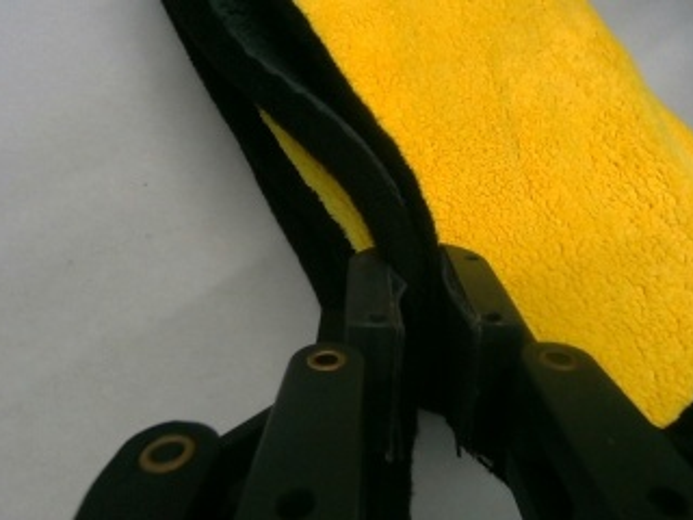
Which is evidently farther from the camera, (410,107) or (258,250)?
(410,107)

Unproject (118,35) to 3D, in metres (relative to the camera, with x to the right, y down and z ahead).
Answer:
(-0.072, -0.071, 0.150)

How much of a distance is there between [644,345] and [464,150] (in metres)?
0.075

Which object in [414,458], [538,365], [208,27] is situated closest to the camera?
[538,365]

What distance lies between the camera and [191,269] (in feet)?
0.410

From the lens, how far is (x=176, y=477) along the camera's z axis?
0.054 m

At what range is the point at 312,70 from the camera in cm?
12.4

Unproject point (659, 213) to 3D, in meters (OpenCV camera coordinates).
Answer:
(0.102, -0.015, 0.148)

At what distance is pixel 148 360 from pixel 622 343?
0.384 ft

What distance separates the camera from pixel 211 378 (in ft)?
0.378

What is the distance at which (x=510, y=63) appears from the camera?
0.529 ft

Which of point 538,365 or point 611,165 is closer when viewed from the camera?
point 538,365

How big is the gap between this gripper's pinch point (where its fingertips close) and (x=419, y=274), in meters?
0.018

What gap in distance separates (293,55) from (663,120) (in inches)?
5.33

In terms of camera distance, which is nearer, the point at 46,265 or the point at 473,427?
the point at 473,427

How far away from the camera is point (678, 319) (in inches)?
5.29

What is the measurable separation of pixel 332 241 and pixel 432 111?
0.066m

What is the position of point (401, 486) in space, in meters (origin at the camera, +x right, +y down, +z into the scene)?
(0.011, 0.047, 0.096)

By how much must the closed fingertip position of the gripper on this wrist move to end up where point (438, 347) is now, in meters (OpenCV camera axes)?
(0.004, 0.009, -0.022)

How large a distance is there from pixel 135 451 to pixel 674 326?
0.141 meters

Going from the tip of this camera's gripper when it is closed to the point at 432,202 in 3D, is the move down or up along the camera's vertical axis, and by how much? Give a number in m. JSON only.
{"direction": "up", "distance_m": 0.024}

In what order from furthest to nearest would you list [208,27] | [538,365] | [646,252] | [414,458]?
[646,252] → [208,27] → [414,458] → [538,365]

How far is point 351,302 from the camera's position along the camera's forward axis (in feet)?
0.265

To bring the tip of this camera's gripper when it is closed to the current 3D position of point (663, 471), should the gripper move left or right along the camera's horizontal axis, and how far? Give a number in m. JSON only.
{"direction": "right", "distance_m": 0.020}

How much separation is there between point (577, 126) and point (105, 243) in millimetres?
150

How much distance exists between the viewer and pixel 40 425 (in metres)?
0.106

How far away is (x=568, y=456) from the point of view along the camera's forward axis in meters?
0.053
